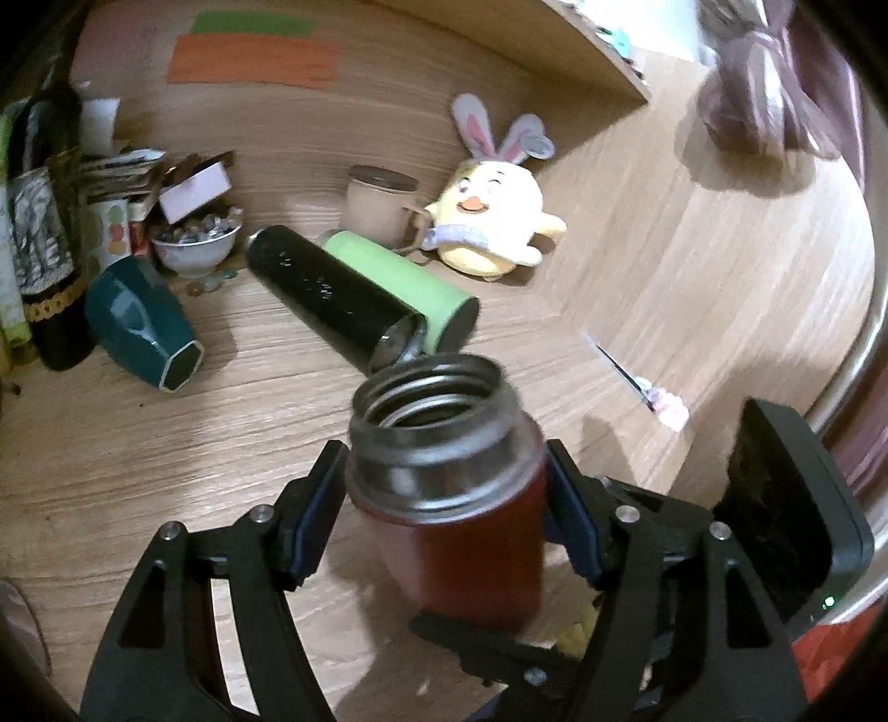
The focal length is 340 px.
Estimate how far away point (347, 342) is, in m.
0.238
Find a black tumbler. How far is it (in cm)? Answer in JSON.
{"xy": [371, 327], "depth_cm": 22.9}
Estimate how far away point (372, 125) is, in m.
0.368
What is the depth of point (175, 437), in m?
0.162
